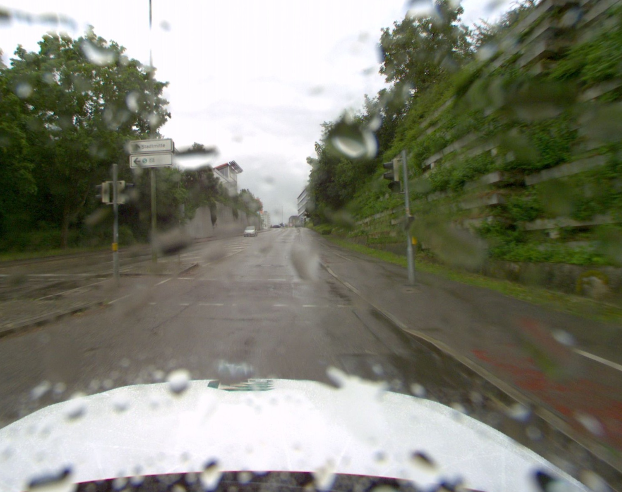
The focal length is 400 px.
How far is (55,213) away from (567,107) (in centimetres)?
3067

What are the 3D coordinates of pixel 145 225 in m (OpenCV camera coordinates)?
(-15.75, -1.86, 35.53)

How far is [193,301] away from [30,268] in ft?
39.4

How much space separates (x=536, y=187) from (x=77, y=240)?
28.8 metres

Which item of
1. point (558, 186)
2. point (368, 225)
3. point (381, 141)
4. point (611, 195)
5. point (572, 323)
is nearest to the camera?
point (572, 323)

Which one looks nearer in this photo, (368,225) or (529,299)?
(529,299)

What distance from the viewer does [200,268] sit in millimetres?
14851

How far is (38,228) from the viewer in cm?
2619

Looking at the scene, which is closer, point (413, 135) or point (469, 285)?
point (469, 285)

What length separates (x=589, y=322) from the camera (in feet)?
21.3

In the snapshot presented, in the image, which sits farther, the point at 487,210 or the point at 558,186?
the point at 487,210

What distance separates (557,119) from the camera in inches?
439

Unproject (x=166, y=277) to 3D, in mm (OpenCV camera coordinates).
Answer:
(-4581, 985, 12007)

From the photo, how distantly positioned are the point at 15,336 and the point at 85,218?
89.1ft

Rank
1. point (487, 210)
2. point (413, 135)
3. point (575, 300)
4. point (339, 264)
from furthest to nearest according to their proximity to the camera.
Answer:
point (413, 135), point (339, 264), point (487, 210), point (575, 300)

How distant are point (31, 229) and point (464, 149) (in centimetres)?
2626

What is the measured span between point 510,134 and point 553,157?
1.88 m

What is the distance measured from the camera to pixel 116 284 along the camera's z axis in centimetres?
998

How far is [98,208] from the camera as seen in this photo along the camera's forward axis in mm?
33376

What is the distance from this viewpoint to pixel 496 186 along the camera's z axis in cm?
1226

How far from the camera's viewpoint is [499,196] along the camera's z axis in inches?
461

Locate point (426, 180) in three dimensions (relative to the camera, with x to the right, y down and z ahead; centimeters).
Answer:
(443, -266, 1747)

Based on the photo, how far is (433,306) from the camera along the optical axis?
782 centimetres
